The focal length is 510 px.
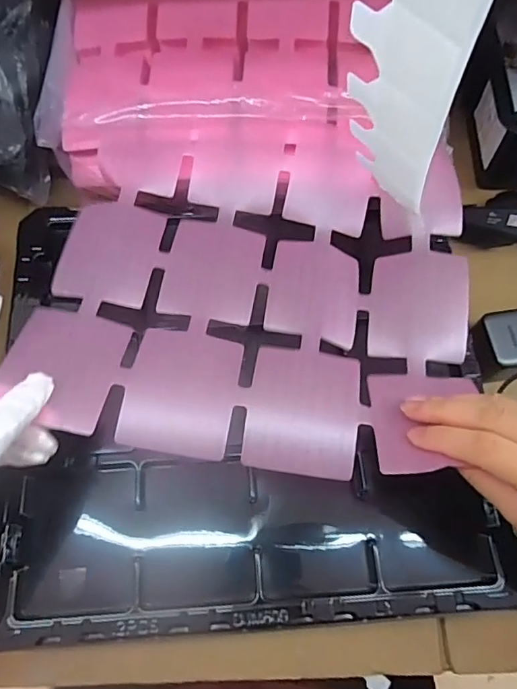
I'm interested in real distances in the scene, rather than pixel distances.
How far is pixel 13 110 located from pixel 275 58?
250 mm

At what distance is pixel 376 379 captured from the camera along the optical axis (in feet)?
1.202

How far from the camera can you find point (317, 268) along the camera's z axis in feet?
1.327

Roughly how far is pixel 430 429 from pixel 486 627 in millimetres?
230

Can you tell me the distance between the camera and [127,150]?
42.3cm

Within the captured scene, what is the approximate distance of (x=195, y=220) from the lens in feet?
1.367

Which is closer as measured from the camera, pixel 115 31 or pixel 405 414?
pixel 405 414

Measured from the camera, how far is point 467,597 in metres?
0.339

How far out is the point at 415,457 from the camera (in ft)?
0.991

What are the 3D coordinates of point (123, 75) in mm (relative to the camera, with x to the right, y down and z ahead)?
(-119, -238, 445)

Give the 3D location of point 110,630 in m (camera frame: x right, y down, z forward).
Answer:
(-0.096, 0.186, 0.329)

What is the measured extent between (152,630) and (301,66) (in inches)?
18.02

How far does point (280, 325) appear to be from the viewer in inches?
14.74

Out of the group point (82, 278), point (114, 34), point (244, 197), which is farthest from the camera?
point (114, 34)

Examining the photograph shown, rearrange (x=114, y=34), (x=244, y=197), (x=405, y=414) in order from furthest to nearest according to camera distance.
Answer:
1. (x=114, y=34)
2. (x=244, y=197)
3. (x=405, y=414)

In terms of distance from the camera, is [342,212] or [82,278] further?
[342,212]

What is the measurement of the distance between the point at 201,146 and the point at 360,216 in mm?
146

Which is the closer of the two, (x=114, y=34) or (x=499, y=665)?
(x=499, y=665)

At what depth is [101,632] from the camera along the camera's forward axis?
12.94 inches

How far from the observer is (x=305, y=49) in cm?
45.1

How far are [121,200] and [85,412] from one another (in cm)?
18.6

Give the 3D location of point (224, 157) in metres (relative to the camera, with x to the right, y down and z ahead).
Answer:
(-0.028, -0.156, 0.424)

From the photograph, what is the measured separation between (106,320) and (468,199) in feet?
1.359
